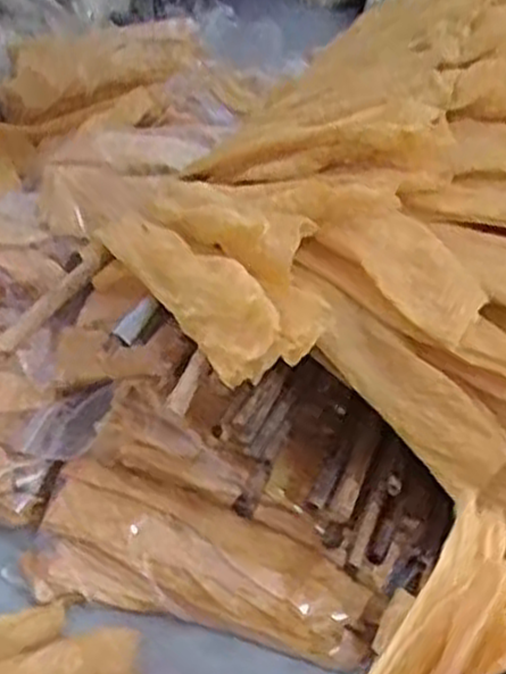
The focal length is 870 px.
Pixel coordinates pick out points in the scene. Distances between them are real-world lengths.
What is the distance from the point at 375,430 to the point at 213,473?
17.2cm

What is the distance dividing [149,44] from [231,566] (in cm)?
95.6

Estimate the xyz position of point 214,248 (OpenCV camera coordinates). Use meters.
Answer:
(-0.036, -0.082, 0.812)

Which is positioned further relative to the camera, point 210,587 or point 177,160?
point 177,160

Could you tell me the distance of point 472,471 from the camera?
764 millimetres

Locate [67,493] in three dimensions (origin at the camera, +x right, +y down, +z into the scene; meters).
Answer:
(-0.197, 0.167, 0.918)

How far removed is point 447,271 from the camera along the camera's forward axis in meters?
0.77

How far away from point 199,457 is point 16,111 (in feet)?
2.77

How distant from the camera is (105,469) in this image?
93.5 cm

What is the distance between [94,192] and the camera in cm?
112.8

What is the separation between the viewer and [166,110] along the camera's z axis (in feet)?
4.39

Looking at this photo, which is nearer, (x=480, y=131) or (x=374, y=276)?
(x=374, y=276)

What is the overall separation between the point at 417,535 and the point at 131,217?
0.44m

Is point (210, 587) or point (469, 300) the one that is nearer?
point (469, 300)

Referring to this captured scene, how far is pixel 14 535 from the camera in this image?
0.96 meters

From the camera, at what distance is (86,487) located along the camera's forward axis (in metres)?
0.92

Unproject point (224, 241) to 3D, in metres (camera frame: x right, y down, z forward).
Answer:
(-0.026, -0.086, 0.797)

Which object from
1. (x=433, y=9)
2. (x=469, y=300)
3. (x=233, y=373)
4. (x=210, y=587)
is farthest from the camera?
(x=433, y=9)

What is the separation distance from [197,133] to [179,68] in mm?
239

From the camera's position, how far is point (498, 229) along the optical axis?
0.81 meters

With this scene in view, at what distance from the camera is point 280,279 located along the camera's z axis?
2.441ft

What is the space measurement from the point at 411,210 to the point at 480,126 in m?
0.18

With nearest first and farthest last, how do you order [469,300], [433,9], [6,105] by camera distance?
[469,300]
[433,9]
[6,105]
